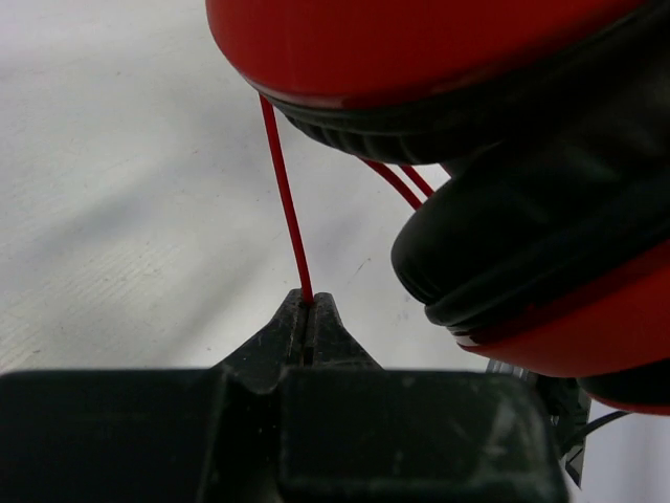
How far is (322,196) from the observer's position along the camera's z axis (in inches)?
13.17

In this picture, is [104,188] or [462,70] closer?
[462,70]

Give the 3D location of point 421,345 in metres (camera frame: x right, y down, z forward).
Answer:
(0.078, 0.074, 0.340)

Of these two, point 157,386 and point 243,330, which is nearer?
point 157,386

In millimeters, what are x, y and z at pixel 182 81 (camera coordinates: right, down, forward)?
(-104, -125, 293)

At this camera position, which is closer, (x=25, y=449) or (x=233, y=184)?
(x=25, y=449)

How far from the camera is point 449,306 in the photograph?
7.6cm

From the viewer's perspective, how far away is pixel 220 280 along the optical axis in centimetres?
25.6

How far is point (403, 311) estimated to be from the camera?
342mm

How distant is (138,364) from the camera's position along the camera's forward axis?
21.3cm

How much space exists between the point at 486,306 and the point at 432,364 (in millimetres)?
289

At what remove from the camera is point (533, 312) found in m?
0.067

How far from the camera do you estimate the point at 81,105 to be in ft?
0.798

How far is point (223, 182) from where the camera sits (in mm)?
284

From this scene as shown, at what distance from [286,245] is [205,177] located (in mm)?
72

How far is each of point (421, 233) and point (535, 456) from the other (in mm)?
47

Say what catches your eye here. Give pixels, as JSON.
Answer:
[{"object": "thin red cable", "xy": [284, 199]}]

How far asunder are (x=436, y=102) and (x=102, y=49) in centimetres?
28.3
